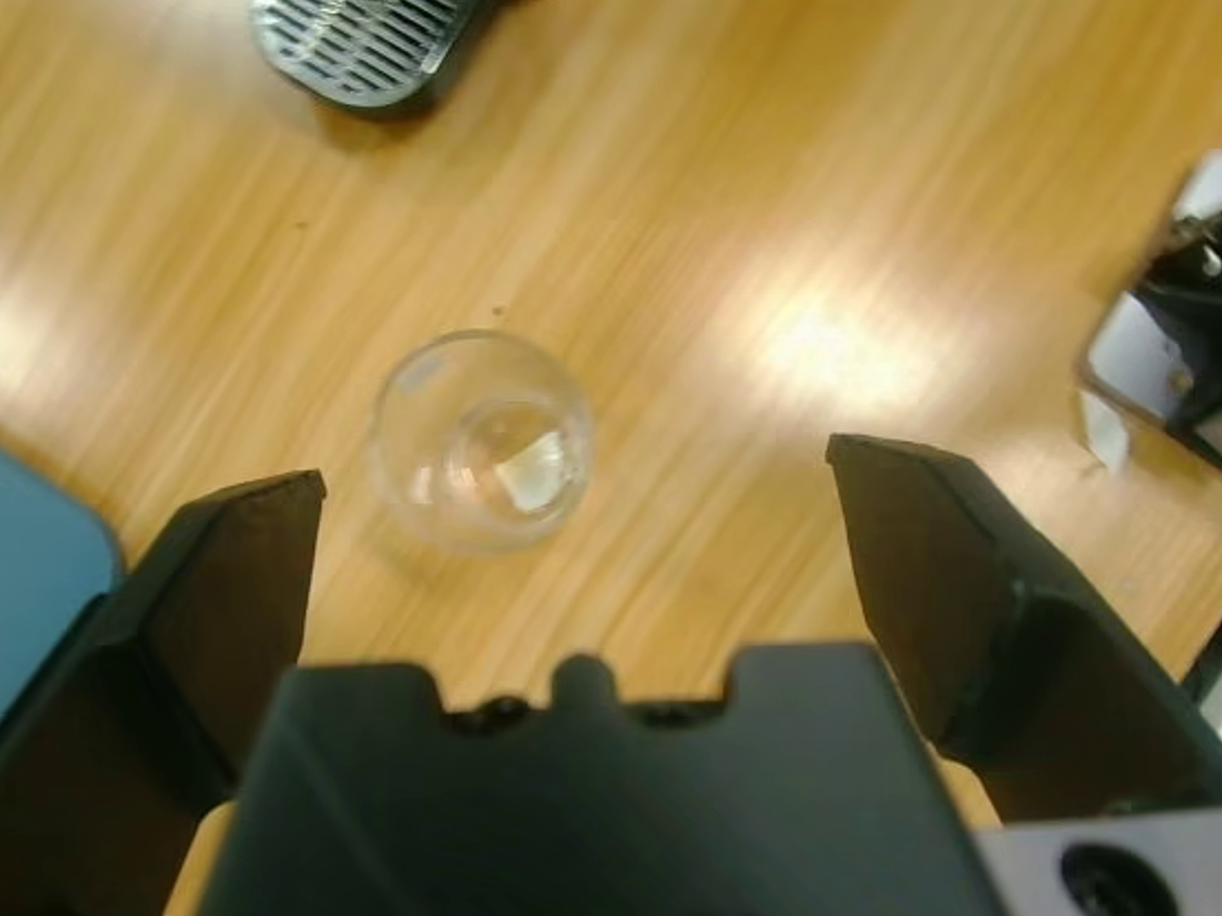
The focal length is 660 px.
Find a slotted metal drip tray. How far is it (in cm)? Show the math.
Location: (358, 14)
Endpoints: (256, 22), (469, 22)
Apparent size = 469 - 256 = 213 px
Actual size: about 9.0 cm
Depth = focal length * actual size / apparent size = 660 * 9.0 / 213 = 27.9 cm
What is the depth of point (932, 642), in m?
0.089
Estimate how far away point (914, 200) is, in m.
0.275
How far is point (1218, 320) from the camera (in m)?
0.243
